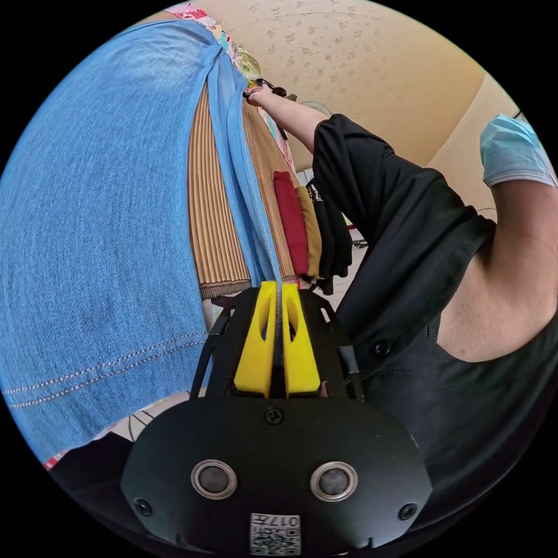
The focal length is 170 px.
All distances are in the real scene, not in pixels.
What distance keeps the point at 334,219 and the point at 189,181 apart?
1.782 feet

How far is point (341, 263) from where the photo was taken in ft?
2.036

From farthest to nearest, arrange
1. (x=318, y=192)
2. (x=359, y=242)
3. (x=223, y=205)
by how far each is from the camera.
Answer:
1. (x=359, y=242)
2. (x=318, y=192)
3. (x=223, y=205)

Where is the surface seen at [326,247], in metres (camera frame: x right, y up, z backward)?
(0.174, 0.117, -0.588)

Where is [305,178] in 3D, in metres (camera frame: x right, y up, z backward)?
(0.370, 1.433, -2.129)

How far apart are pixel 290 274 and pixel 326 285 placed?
41.7 centimetres

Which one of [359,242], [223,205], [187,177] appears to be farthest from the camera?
[359,242]

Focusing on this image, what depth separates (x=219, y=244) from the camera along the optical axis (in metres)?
0.196

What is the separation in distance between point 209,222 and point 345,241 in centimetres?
53.0

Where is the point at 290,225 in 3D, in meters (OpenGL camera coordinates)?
(0.040, 0.184, -0.555)

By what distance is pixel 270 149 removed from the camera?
634 millimetres

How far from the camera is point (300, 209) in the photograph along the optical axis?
22.42 inches

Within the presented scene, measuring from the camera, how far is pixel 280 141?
1031 mm

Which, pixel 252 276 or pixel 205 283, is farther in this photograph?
pixel 252 276

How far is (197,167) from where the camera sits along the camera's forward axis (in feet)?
0.570

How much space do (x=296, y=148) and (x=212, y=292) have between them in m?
2.245

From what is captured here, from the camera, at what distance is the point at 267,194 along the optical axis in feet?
1.524

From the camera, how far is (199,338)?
0.127m

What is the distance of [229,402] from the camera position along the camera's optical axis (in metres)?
0.049

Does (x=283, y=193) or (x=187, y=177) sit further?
(x=283, y=193)

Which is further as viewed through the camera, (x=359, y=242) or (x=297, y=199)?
(x=359, y=242)

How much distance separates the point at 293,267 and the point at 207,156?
41.4cm

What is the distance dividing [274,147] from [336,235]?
1.998ft
